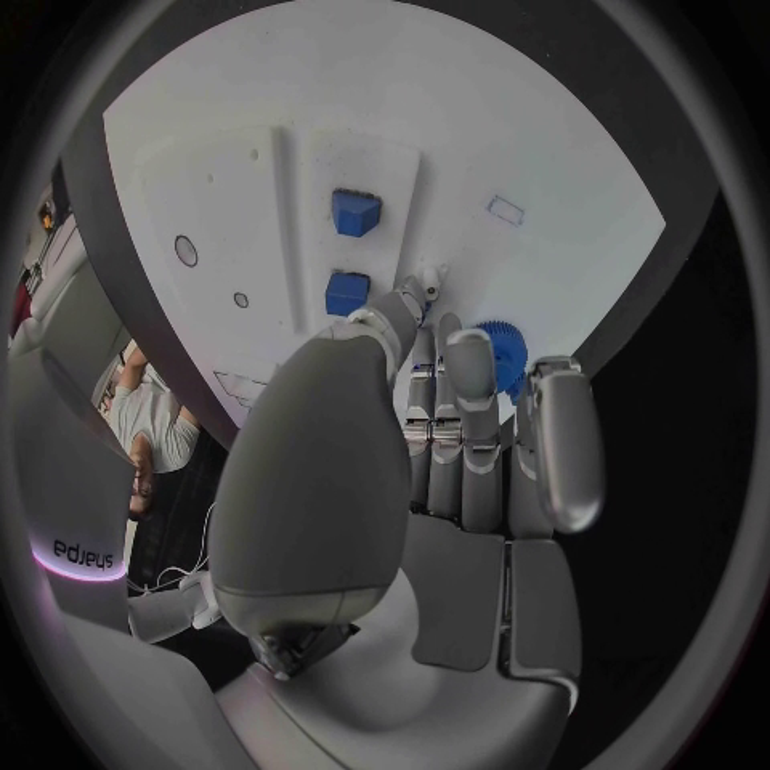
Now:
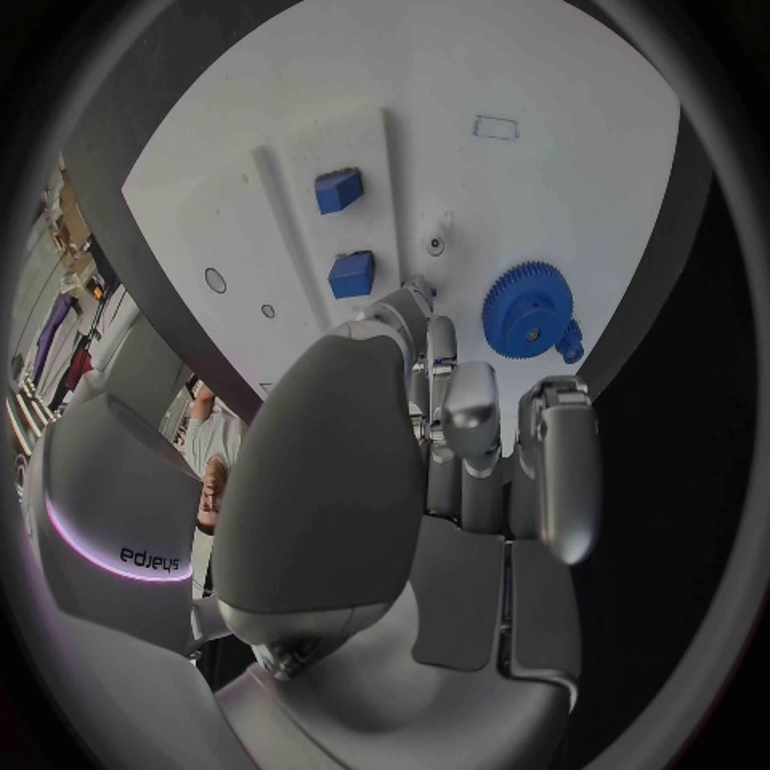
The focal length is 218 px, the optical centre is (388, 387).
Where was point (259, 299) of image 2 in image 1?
[233, 284]
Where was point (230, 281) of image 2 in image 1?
[203, 256]
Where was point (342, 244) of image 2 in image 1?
[342, 261]
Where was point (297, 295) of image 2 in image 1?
[278, 294]
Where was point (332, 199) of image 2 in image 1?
[354, 223]
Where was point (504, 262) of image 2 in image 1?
[480, 316]
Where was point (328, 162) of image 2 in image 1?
[352, 179]
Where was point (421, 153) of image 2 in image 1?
[439, 205]
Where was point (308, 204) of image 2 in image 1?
[319, 210]
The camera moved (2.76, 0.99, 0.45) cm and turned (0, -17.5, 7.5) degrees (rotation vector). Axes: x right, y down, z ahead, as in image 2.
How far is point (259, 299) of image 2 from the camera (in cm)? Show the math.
Match in image 1: (233, 284)
Lens distortion: too large to triangulate
Estimated depth ≈ 14.5 cm
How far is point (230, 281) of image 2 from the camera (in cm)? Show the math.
Match in image 1: (203, 256)
Lens distortion: too large to triangulate
Estimated depth ≈ 13.3 cm
